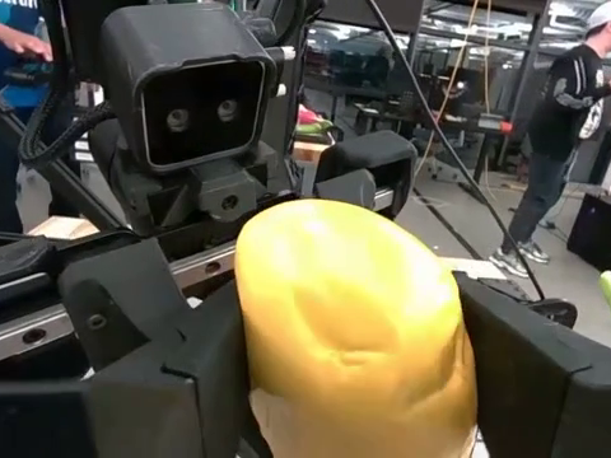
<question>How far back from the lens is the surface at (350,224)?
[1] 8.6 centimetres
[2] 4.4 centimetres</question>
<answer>[1] 8.6 centimetres</answer>
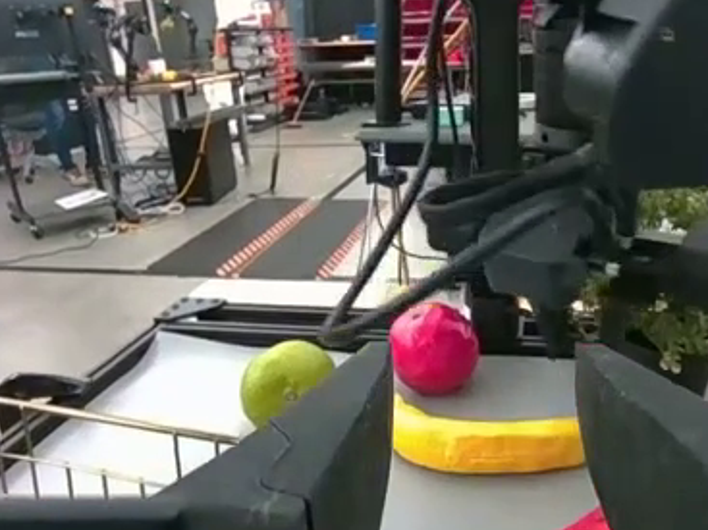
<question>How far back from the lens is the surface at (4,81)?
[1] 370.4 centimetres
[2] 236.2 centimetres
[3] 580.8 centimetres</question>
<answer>[1] 370.4 centimetres</answer>
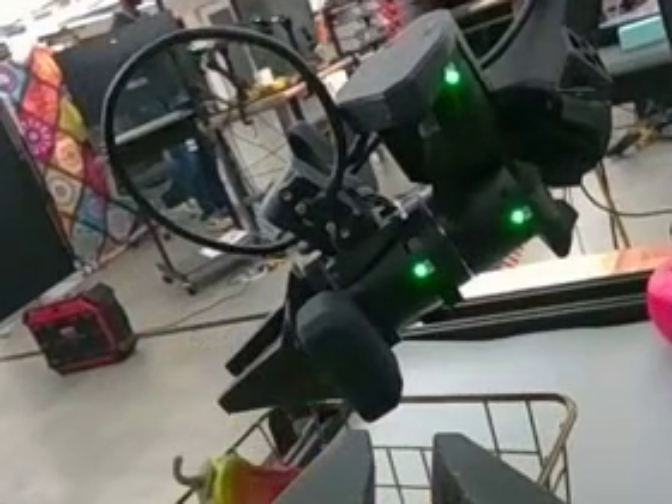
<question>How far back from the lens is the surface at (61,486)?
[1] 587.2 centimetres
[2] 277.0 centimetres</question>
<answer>[2] 277.0 centimetres</answer>
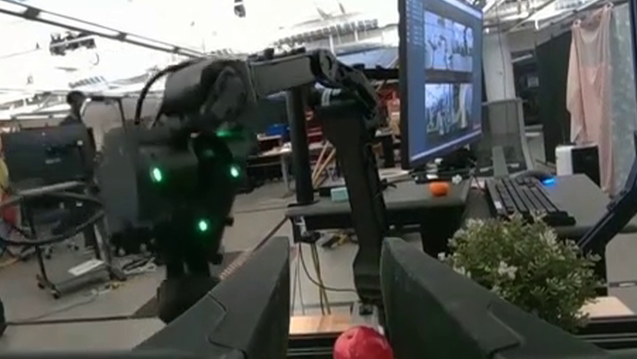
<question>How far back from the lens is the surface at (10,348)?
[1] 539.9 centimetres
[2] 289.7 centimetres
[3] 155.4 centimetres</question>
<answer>[2] 289.7 centimetres</answer>
